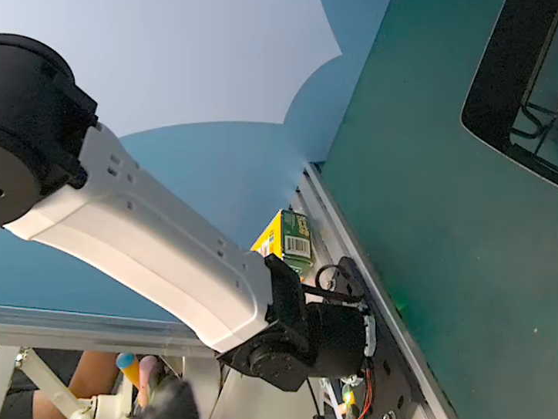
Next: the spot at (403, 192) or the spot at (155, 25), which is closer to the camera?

the spot at (403, 192)

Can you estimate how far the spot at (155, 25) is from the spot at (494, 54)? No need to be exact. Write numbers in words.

nineteen inches

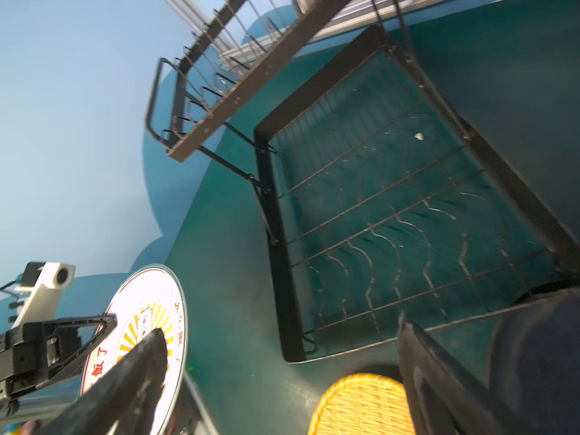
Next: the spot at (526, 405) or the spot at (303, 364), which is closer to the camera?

the spot at (526, 405)

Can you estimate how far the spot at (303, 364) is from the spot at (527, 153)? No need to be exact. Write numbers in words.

fourteen inches

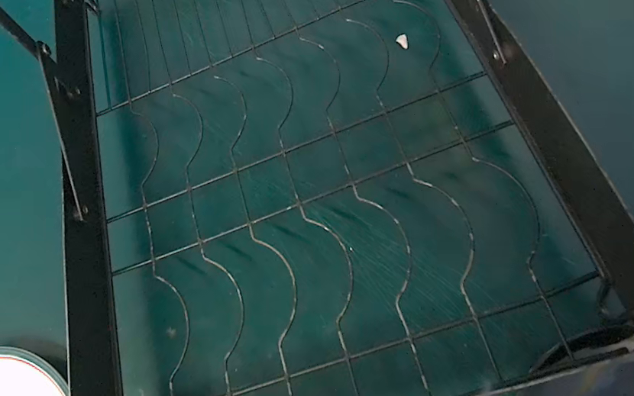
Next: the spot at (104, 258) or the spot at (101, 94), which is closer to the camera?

the spot at (104, 258)

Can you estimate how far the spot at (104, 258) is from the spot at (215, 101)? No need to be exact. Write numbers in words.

five inches

